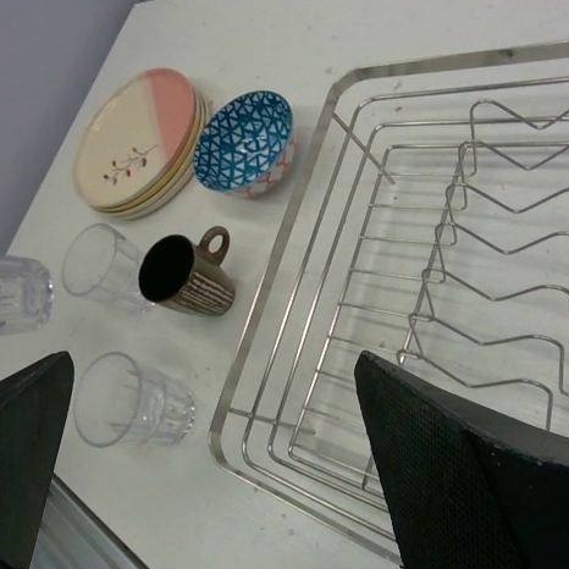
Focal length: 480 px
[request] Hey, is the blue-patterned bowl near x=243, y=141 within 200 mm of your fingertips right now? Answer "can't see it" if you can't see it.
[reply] No
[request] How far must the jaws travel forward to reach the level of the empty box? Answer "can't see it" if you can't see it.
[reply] can't see it
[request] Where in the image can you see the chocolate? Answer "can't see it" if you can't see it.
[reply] can't see it
